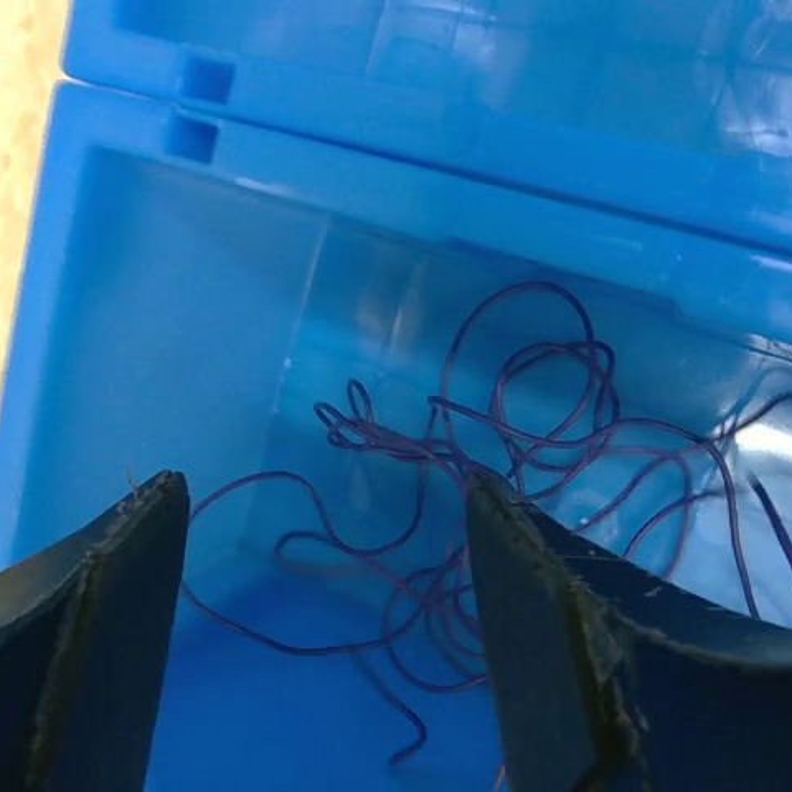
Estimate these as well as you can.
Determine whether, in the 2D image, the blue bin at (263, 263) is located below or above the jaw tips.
In the 2D image, the blue bin at (263, 263) is above the jaw tips.
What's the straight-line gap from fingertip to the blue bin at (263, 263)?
It's 8.3 cm.
